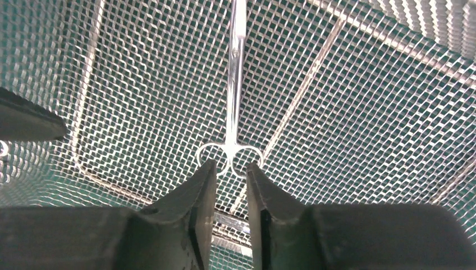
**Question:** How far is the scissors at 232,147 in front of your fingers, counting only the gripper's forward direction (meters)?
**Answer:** approximately 0.041 m

